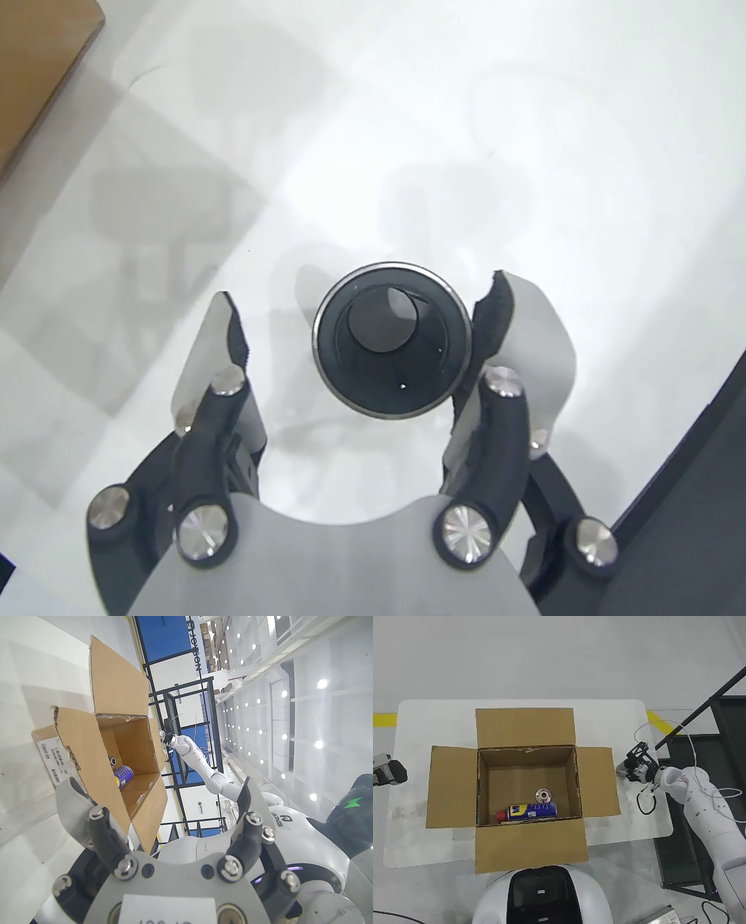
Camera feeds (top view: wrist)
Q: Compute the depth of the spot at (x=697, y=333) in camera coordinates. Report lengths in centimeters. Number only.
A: 17.9
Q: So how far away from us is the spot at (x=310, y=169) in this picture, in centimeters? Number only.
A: 17.1
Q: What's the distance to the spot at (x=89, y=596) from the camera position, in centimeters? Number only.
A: 19.4
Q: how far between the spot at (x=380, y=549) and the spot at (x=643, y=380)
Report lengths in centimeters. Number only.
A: 18.7
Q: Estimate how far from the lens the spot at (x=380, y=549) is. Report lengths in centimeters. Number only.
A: 5.8
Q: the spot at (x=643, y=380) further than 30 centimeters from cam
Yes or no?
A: no
